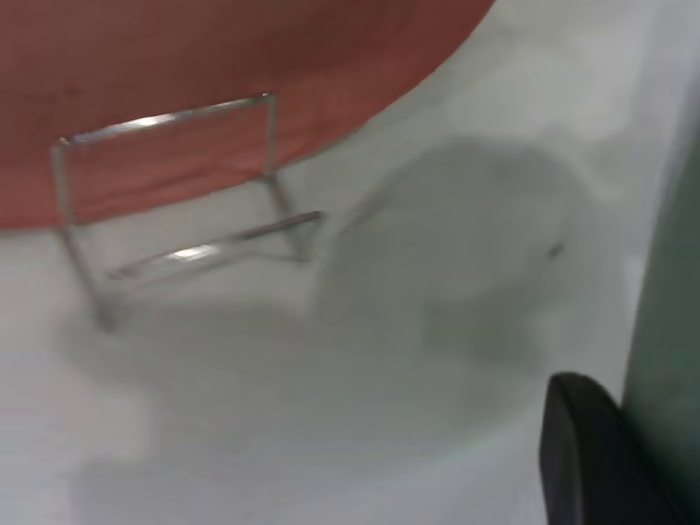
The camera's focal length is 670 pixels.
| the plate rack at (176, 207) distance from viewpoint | 0.235 metres. |
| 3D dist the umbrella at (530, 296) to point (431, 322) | No umbrella in view. |
